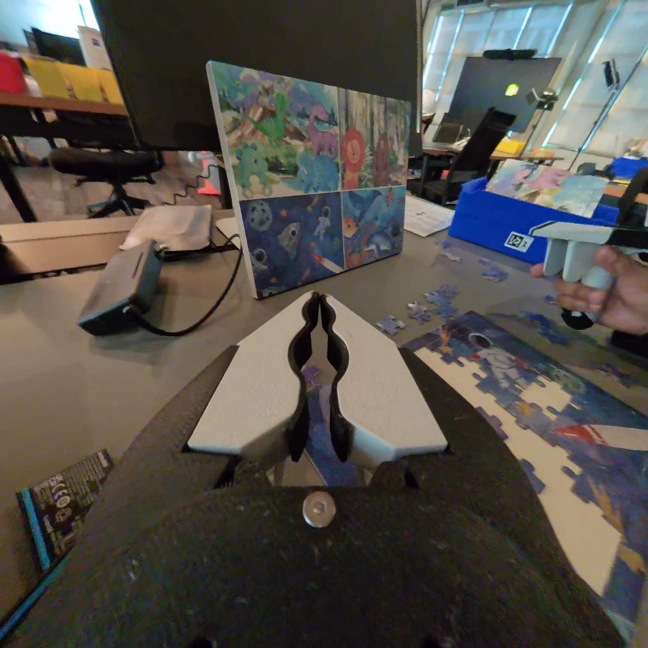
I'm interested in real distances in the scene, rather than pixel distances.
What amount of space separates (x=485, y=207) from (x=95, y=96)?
155.9 centimetres

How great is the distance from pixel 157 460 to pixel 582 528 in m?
0.27

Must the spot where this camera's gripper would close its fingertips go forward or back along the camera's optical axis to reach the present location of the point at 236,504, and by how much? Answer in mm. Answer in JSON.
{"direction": "back", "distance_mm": 102}

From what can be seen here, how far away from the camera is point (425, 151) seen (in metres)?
2.03

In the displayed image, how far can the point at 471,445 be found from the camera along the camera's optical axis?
65mm

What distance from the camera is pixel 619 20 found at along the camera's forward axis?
4219 mm

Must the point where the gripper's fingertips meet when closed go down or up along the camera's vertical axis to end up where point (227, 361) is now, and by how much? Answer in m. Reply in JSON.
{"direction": "down", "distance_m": 0.027}

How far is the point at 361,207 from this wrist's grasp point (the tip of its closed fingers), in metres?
0.30

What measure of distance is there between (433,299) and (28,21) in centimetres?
579.4

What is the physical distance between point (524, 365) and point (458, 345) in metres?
0.07

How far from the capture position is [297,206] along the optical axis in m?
0.33

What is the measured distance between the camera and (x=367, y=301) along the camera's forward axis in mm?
362

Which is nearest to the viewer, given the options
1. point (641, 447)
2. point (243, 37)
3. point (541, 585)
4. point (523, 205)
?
point (541, 585)

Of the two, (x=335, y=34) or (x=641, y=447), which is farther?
(x=335, y=34)

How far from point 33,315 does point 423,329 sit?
1.337ft

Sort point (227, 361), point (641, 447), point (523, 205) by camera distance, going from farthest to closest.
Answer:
point (523, 205) > point (641, 447) > point (227, 361)

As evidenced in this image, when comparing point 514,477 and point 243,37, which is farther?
point 243,37

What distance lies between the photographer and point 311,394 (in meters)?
0.23

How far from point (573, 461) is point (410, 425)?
24.8 centimetres

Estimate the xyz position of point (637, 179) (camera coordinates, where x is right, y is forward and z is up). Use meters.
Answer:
(1.358, 1.177, 0.628)

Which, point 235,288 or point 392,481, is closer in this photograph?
point 392,481

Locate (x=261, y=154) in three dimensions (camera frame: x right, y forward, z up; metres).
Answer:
(-0.065, 0.282, 0.176)

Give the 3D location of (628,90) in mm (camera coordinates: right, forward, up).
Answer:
(4897, 4371, 3752)

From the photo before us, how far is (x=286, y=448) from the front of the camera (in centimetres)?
7.0

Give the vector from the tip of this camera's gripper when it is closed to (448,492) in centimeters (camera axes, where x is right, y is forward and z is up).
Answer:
(2.6, -9.6, -4.9)

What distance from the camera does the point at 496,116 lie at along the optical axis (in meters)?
1.78

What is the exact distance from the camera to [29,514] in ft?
0.46
